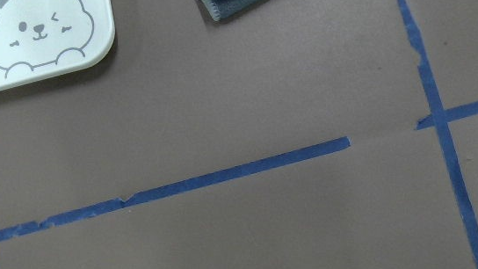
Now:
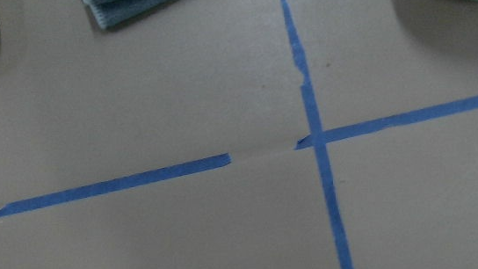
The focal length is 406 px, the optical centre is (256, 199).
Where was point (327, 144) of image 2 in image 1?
[449, 123]
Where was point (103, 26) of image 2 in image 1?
[216, 19]
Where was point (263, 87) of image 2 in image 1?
[379, 69]
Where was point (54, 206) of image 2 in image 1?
[179, 194]
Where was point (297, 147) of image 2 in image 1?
[417, 127]
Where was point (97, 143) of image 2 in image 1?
[217, 133]
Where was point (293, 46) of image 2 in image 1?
[408, 26]
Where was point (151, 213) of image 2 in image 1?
[274, 198]
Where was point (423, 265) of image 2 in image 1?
out of view
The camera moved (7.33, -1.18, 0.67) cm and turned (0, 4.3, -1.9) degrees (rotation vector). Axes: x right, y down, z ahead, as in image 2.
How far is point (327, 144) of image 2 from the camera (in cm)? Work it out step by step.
In image 1: (449, 123)
Lens distortion: small
Without the rotation = (449, 123) rotated by (0, -4.3, 1.9) degrees = (415, 131)
Shift in x = 415 - 327 = 88 px
Pixels from centre = 415 - 256 = 159 px
Depth = (focal length * move right - pixels from centre * move ahead) / shift = (406 * 7.33 - 159 * 0.67) / 88 = (2975.98 - 106.53) / 88 = 2869.45 / 88 = 32.6 cm
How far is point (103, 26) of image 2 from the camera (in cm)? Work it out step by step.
In image 1: (216, 19)
Lens distortion: small
Without the rotation = (216, 19) rotated by (0, -4.3, 1.9) degrees = (191, 15)
Shift in x = 191 - 103 = 88 px
Pixels from centre = 191 - 256 = -65 px
Depth = (focal length * move right - pixels from centre * move ahead) / shift = (406 * 7.33 - (-65) * 0.67) / 88 = (2975.98 - (-43.55)) / 88 = 3019.53 / 88 = 34.3 cm
